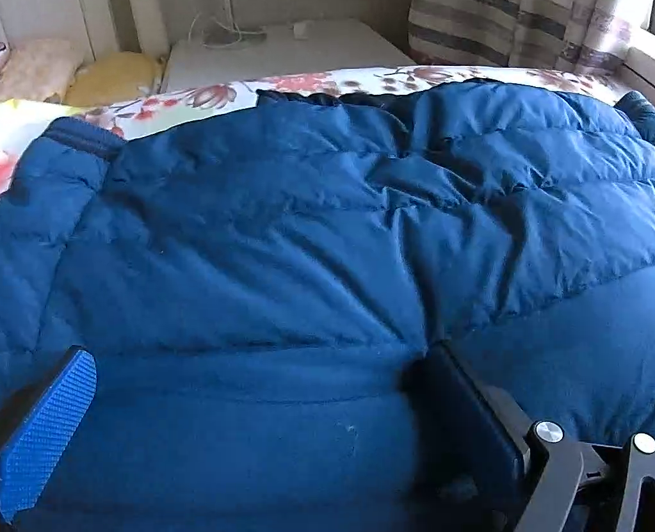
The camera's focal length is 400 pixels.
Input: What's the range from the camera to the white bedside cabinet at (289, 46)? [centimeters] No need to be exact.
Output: Its depth is about 77 centimeters.
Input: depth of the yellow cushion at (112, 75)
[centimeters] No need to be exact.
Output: The yellow cushion at (112, 75) sits about 71 centimeters away.
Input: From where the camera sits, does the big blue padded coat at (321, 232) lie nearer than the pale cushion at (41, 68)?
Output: Yes
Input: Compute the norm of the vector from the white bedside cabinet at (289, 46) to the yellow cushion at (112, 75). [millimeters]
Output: Roughly 404 millimeters.
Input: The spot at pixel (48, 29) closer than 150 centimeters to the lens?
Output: Yes
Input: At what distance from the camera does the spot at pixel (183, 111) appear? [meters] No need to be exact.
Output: Approximately 0.30 meters.
